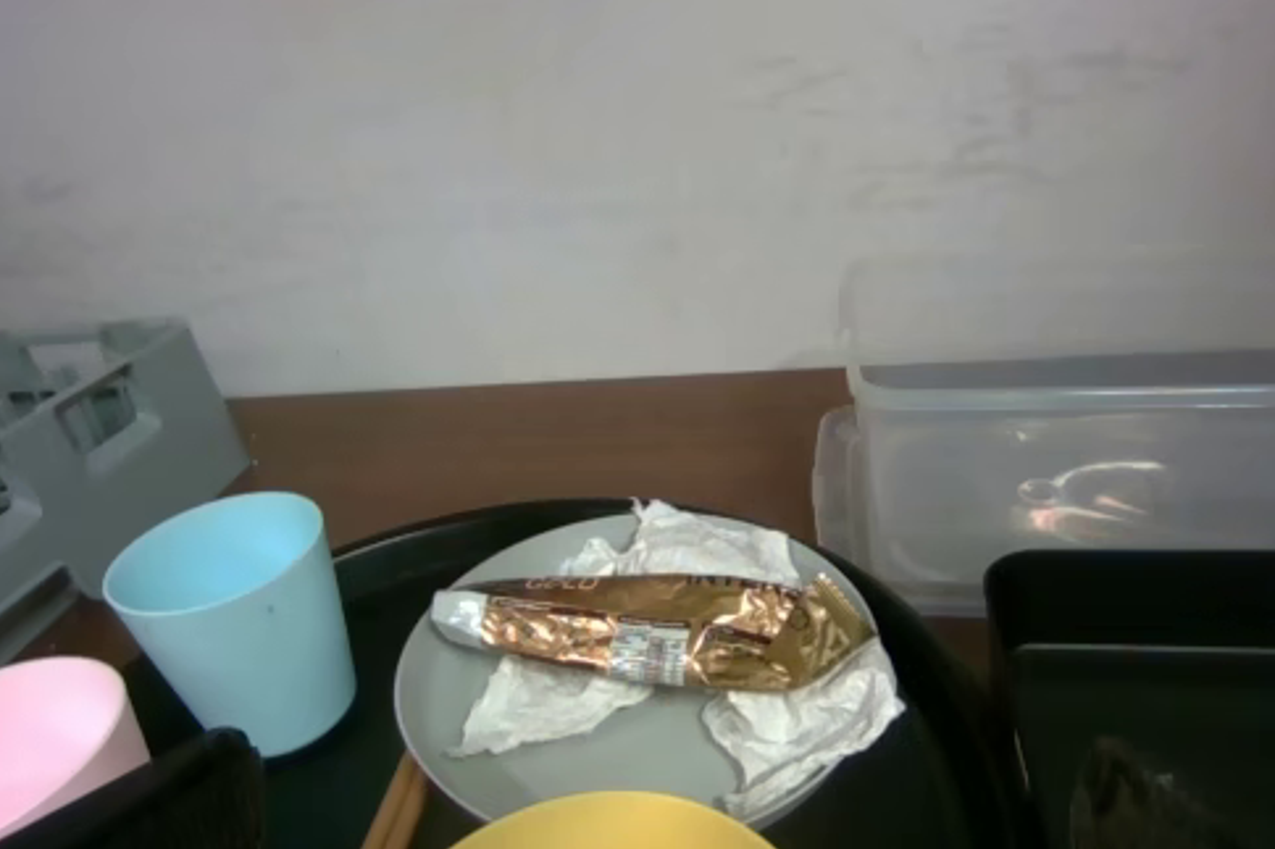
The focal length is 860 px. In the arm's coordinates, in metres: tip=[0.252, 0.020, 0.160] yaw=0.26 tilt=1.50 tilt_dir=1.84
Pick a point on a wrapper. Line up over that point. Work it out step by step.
Wrapper: pixel (648, 632)
Going straight down, the gripper lands: below the picture
Error right in the picture ≈ -0.022 m
Error up in the picture ≈ 0.189 m
Picture right, in the arm's axes = (cos(yaw), sin(yaw)) = (cos(0.26), sin(0.26)) = (0.966, 0.257)
Picture up, in the arm's axes = (-sin(yaw), cos(yaw)) = (-0.257, 0.966)
Move = error right * picture right + error up * picture up = -0.022 * (0.966, 0.257) + 0.189 * (-0.257, 0.966) = (-0.070, 0.177) m
New position = tip + move = (0.252, 0.020) + (-0.070, 0.177) = (0.182, 0.197) m
Distance to move = sqrt((-0.070)^2 + 0.177^2) = 0.190 m
Lined up before moving (within 0.02 m)? 0.190 >= 0.02, so no
